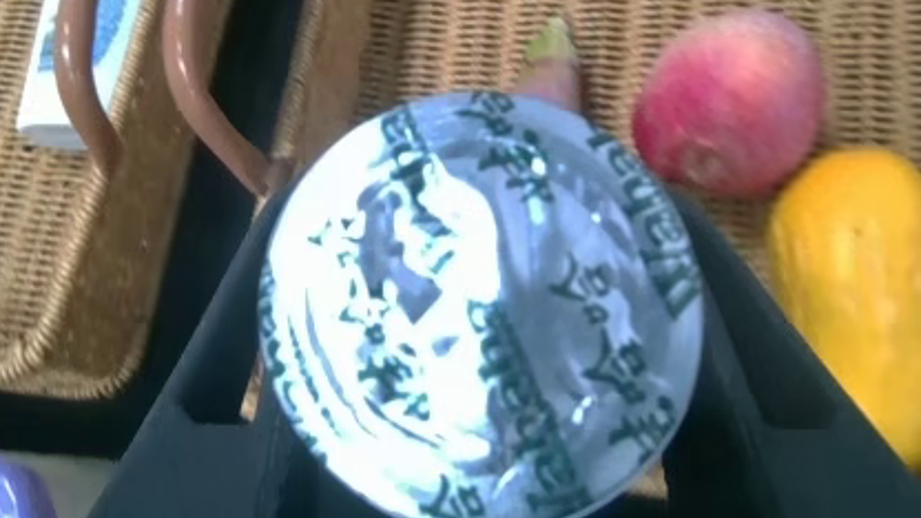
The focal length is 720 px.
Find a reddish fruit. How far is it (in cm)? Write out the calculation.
Position in the image: (727, 116)
Edge pixels: (706, 191), (757, 10)
Size in the image = √((757 - 706)² + (191 - 10)²) = 188 px
Actual size ≈ 7.1 cm
Depth = focal length · actual size / size in the image = 720 · 7.1 / 188 = 27.2 cm
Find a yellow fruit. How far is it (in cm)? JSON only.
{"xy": [860, 244], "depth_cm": 24.8}
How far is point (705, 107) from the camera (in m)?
0.262
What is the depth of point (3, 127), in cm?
39.5
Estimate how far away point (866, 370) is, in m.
0.238
